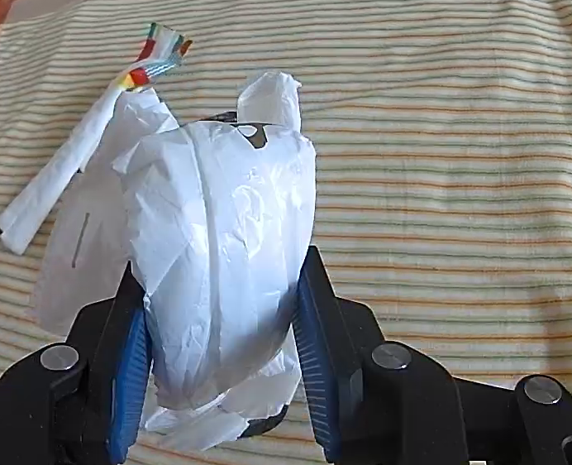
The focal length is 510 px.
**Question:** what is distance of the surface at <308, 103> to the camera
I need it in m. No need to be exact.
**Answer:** ~0.33 metres.

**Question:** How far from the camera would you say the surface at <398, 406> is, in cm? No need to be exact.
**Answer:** ~7 centimetres.

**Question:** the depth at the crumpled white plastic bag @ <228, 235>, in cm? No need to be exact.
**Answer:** ~10 centimetres.

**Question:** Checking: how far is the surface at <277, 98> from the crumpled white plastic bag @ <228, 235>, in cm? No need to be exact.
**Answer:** ~5 centimetres.

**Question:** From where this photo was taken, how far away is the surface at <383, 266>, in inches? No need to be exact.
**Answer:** ~10 inches.

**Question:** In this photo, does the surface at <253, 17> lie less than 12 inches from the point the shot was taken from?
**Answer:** No.

